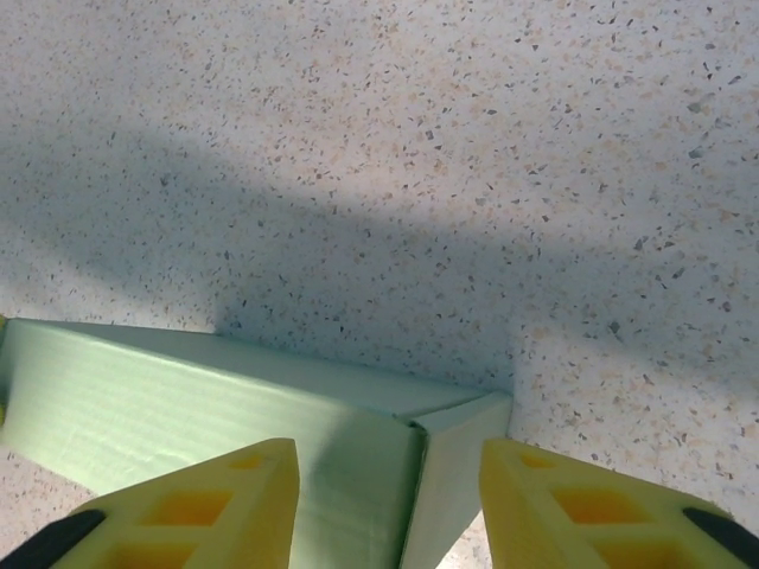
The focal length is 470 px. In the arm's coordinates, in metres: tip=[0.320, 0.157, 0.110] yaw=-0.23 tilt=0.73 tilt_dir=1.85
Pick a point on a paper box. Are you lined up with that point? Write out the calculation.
Paper box: pixel (114, 408)
Spot straight below the gripper: (388, 461)
Error right in the picture ≈ -0.083 m
Error up in the picture ≈ 0.008 m
Picture right, in the arm's axes = (cos(yaw), sin(yaw)) = (cos(-0.23), sin(-0.23)) = (0.974, -0.228)
Picture up, in the arm's axes = (-sin(yaw), cos(yaw)) = (0.228, 0.974)
Move = error right × picture right + error up × picture up = -0.083 × (0.974, -0.228) + 0.008 × (0.228, 0.974) = (-0.079, 0.027) m
New position = tip + move = (0.320, 0.157) + (-0.079, 0.027) = (0.241, 0.184) m
Distance to move = √((-0.079)² + 0.027²) = 0.083 m
Lined up (within 0.02 m)? 0.083 ≥ 0.02, so no
